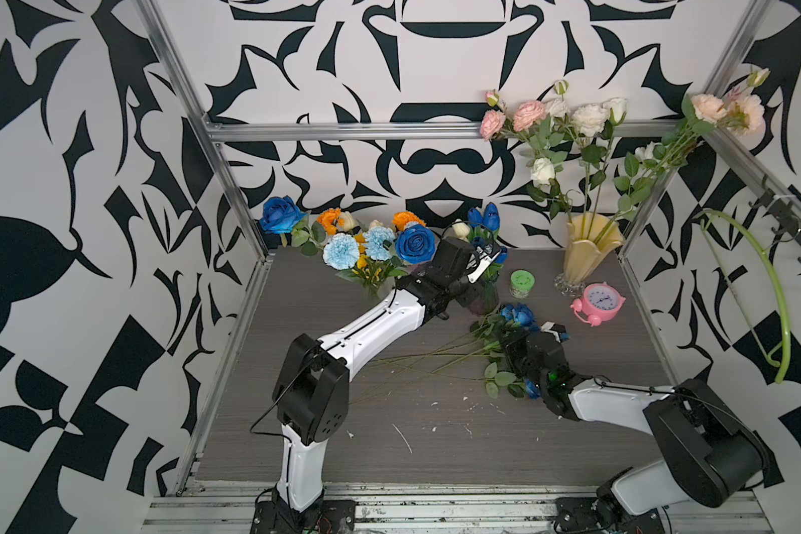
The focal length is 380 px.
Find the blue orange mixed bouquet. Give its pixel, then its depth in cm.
(367, 250), 73.5 cm
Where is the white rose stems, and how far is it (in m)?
(592, 123), 0.871 m
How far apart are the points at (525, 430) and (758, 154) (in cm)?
75.9
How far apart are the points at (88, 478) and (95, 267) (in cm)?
35.5
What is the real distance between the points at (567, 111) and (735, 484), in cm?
77.3
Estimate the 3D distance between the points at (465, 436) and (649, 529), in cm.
39.1
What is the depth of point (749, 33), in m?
0.786
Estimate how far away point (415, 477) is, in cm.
80.7
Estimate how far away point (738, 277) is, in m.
0.824
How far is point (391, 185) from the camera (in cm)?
110.1
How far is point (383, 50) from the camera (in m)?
0.826
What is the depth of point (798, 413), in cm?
70.8
